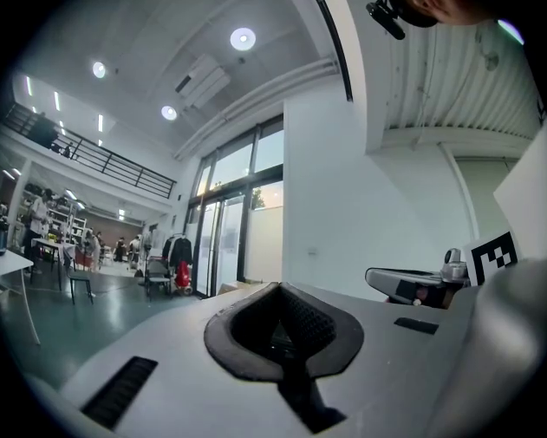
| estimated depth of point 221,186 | 2.968 metres |
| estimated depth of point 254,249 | 2.211 metres |
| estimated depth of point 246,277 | 2.135 metres |
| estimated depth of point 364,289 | 1.070 metres |
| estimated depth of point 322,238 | 1.415 metres |
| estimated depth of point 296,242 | 1.543 metres |
